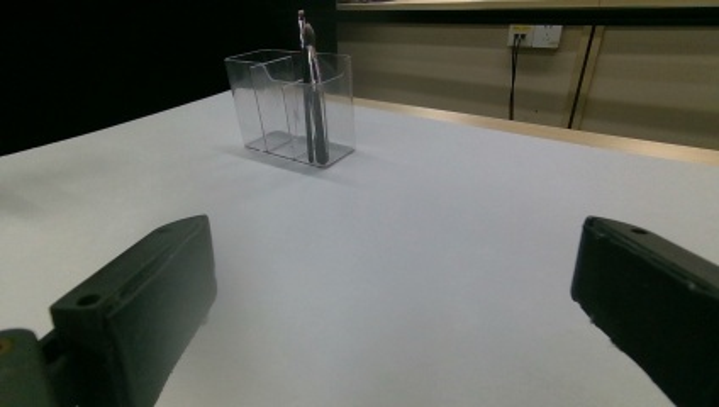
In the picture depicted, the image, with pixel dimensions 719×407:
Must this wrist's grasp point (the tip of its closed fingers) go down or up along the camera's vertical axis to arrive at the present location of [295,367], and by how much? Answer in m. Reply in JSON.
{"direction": "down", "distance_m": 0.076}

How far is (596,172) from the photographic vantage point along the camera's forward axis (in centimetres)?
33.6

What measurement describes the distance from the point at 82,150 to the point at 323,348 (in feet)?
1.482

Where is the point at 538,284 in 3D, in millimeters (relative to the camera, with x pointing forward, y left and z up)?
(221, -108, -49)

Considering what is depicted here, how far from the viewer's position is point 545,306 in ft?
0.678

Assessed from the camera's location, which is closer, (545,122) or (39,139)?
(39,139)

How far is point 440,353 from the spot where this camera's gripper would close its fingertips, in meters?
0.105

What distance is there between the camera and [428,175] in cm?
35.0

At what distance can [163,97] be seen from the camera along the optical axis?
92.7cm

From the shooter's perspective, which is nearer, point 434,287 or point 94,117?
point 434,287

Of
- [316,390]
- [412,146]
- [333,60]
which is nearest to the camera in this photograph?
[316,390]

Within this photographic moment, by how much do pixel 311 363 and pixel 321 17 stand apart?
4.297ft

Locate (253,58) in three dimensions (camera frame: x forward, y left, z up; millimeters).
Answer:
(409, 117, 161)

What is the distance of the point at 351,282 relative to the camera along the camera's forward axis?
23.3 centimetres

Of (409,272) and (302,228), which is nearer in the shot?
(409,272)

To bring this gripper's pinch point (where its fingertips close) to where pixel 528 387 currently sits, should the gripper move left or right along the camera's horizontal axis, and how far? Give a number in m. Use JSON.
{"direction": "right", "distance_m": 0.068}

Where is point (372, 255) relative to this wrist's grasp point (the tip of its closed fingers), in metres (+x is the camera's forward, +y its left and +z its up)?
(0.142, 0.000, -0.029)

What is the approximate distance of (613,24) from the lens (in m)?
0.871

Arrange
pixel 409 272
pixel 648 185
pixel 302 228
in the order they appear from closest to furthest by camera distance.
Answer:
pixel 409 272 → pixel 302 228 → pixel 648 185

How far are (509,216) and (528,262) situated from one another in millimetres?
53

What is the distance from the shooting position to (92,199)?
0.347 m

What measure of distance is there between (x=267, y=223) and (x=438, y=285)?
14.6 centimetres

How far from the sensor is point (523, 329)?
0.637ft

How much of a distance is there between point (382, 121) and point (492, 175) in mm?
188

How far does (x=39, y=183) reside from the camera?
384mm

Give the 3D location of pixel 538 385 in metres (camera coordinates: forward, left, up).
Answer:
(0.167, -0.082, -0.084)

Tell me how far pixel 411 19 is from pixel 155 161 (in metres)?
1.043
